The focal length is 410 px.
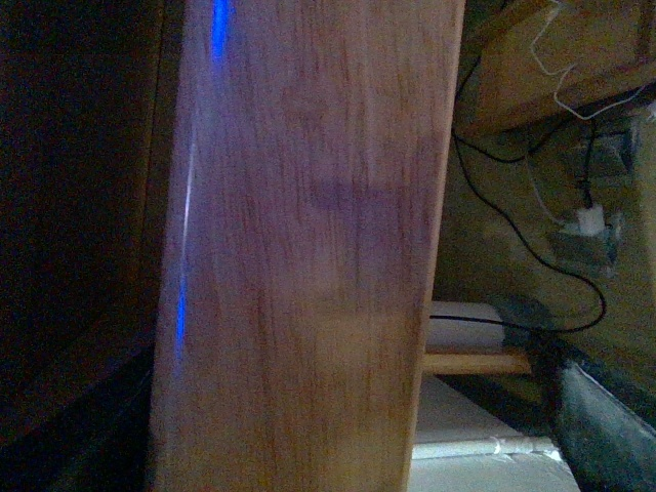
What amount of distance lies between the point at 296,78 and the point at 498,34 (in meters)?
1.082

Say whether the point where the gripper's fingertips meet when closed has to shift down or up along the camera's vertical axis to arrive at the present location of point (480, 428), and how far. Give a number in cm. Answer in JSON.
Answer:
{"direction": "down", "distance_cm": 26.2}

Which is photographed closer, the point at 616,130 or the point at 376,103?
the point at 376,103

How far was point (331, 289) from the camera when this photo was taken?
0.070m

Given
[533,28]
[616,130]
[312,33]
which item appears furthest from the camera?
[533,28]

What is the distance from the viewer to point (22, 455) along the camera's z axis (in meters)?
0.060

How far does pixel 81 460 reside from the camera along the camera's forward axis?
2.37 inches

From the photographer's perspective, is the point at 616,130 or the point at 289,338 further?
the point at 616,130

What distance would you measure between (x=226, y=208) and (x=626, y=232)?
0.766 m

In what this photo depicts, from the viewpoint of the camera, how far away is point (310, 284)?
0.070 meters

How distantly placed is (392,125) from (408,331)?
3.6 centimetres

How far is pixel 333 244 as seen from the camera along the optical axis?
70mm

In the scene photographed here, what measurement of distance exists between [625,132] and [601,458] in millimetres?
769

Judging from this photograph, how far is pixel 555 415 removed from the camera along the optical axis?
0.089 metres

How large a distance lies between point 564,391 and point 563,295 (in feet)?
2.515

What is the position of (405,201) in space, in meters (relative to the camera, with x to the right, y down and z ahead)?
(0.014, -0.009, 0.072)

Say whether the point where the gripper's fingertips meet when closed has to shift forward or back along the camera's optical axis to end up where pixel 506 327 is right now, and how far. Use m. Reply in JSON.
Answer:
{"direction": "forward", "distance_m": 0.625}

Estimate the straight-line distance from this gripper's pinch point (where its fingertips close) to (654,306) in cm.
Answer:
68.8

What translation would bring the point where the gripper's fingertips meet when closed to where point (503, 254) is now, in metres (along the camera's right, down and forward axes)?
(0.381, -0.015, 0.800)

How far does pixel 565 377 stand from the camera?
86mm

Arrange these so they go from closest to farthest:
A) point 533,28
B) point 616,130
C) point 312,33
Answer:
point 312,33 < point 616,130 < point 533,28

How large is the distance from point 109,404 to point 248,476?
27 mm

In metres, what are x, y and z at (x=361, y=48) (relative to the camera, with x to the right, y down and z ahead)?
(0.006, -0.034, 0.068)

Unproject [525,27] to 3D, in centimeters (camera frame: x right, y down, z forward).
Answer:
(41.8, -47.5, 85.7)

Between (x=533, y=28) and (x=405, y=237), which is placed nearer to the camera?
(x=405, y=237)

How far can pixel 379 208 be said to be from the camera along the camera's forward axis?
71mm

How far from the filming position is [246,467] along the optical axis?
0.229 ft
